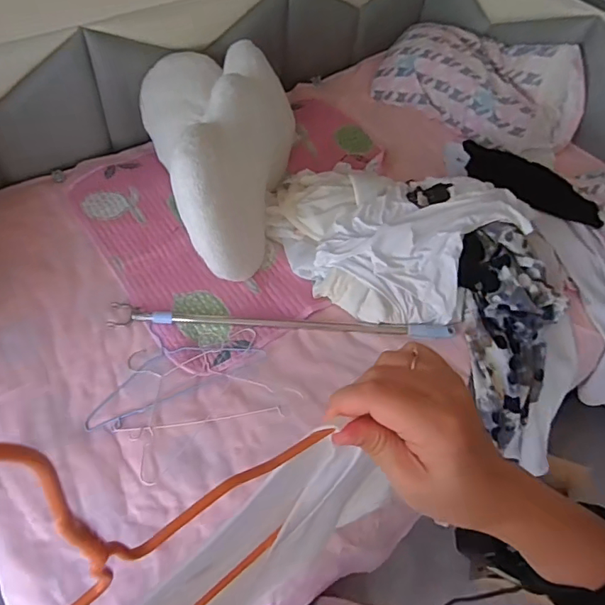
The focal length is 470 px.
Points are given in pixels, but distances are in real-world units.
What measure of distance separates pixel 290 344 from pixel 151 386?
30.7 cm

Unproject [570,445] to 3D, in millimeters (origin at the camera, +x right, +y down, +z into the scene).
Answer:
(804, 437, 1493)

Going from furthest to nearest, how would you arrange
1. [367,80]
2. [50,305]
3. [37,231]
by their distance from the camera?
1. [367,80]
2. [37,231]
3. [50,305]

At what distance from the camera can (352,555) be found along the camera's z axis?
2.861 feet

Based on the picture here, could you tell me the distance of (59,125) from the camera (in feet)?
4.062

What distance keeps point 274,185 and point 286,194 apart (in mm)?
47

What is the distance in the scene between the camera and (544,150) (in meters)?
1.431

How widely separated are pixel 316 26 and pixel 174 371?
3.840 ft

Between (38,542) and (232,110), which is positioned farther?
(232,110)

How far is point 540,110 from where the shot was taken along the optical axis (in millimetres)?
1461

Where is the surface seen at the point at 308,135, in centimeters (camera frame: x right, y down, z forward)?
(1.1, -49.6, 144.5)

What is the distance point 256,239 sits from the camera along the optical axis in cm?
112.9

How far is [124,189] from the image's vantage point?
4.029 feet

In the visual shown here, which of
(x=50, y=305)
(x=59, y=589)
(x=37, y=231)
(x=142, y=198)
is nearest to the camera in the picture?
(x=59, y=589)

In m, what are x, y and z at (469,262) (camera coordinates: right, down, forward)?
(0.359, -0.086, 1.073)

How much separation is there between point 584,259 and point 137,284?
3.447 ft

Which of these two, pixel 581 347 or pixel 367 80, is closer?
pixel 581 347

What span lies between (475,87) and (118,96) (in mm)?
1020

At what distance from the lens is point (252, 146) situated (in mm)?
1116

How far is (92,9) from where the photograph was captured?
1.475 metres

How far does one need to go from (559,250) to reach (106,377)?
3.507ft

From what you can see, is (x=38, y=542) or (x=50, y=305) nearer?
(x=38, y=542)

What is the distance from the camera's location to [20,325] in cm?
94.6
